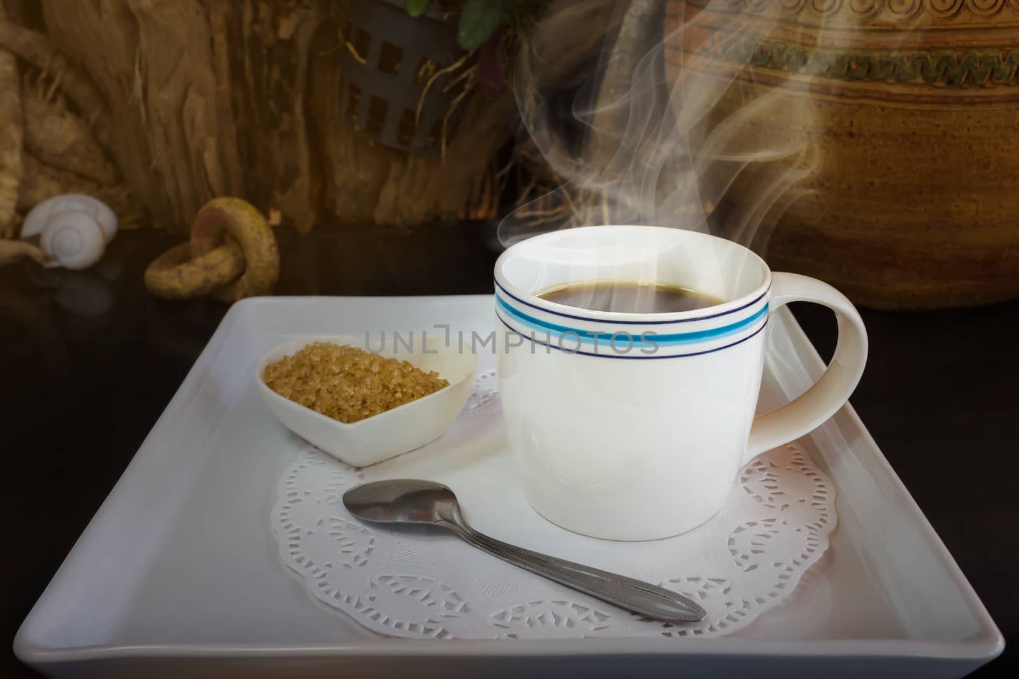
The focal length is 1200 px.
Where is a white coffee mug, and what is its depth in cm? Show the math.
Pixel: (648, 376)
Edges: (504, 415), (862, 324)
Size in the image = sqrt((862 - 504)^2 + (415 - 324)^2) = 369 px
Real size ≈ 10.5 cm
Depth = focal length * real size / size in the image = 1200 * 10.5 / 369 = 34.1 cm
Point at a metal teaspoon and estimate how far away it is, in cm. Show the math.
Pixel: (542, 564)
Edges: (353, 488), (701, 619)
Size in the image = sqrt((701 - 353)^2 + (619 - 488)^2) = 372 px
Real size ≈ 10.8 cm
Depth = focal length * real size / size in the image = 1200 * 10.8 / 372 = 34.8 cm
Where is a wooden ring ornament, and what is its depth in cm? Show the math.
Pixel: (219, 256)
Edges: (146, 286), (272, 233)
Size in the image = sqrt((272 - 146)^2 + (286 - 233)^2) = 137 px
Real size ≈ 6.2 cm
Depth = focal length * real size / size in the image = 1200 * 6.2 / 137 = 54.3 cm
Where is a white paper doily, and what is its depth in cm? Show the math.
Pixel: (517, 597)
Edges: (276, 539), (826, 548)
Size in the image = sqrt((826 - 276)^2 + (548 - 539)^2) = 550 px
Real size ≈ 15.9 cm
Depth = focal length * real size / size in the image = 1200 * 15.9 / 550 = 34.7 cm
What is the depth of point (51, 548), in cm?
37.1
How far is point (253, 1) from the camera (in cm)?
57.9
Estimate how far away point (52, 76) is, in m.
0.609
